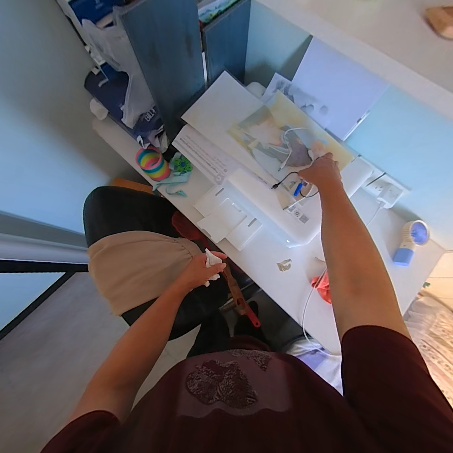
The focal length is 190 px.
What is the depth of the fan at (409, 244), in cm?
59.8
